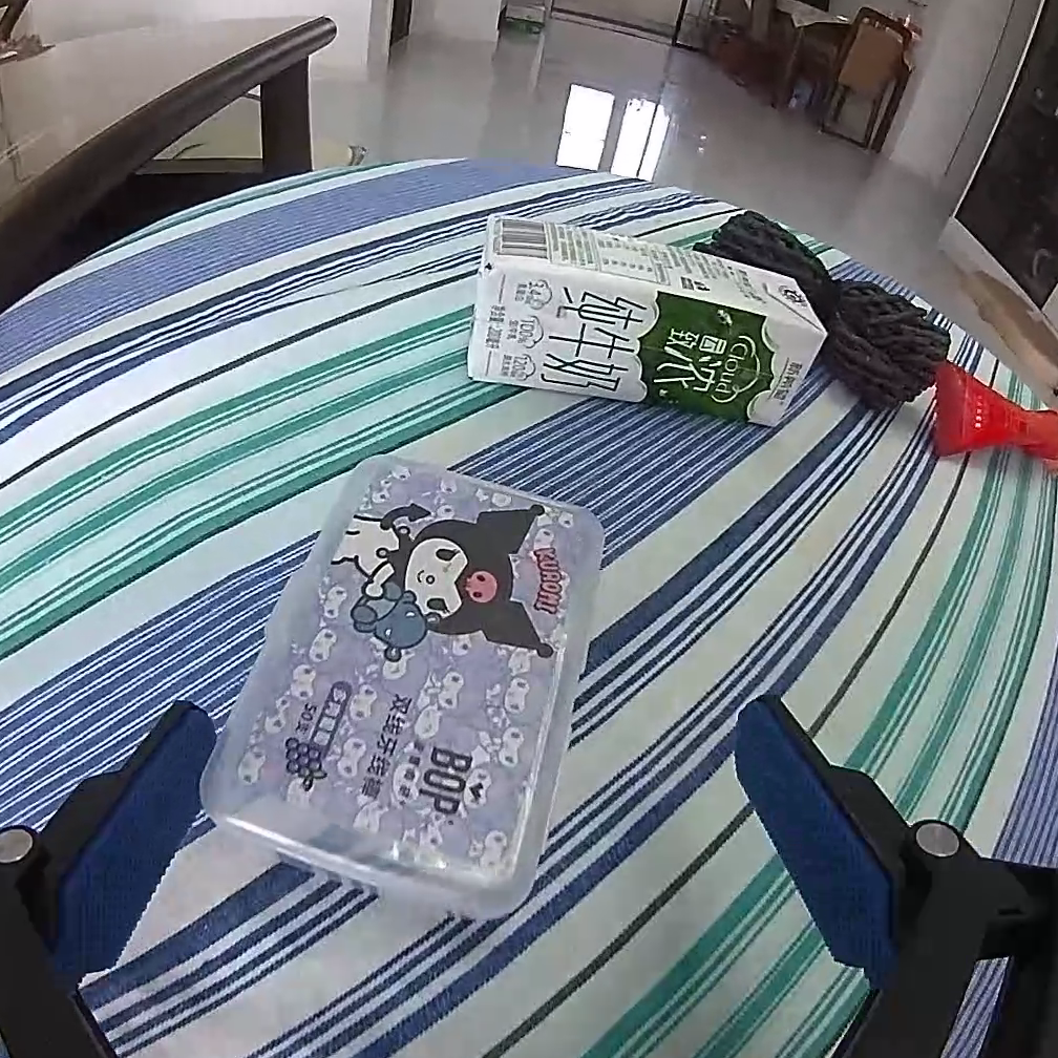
(1) Towing the cartoon lid and the red wrapper away from the lens together, is the cartoon lid the trailing one?
Solution: yes
(2) If the image were wrongly displayed as its mirror image, which way would one look from the cartoon lid to find the red wrapper, right or left?
Solution: left
(3) With pixel rows counted downward from the top edge, which has the larger row number, the red wrapper or the cartoon lid?
Solution: the cartoon lid
(4) Suppose the frame gets spun around a half turn. Would the red wrapper then be to the left or right of the cartoon lid?
Solution: left
(5) Should the photographer's focus distance for the cartoon lid be set farther or nearer compared with that for the red wrapper?
Solution: nearer
(6) If the image is covered over from the top downward, is the cartoon lid hidden before the red wrapper?
Solution: no
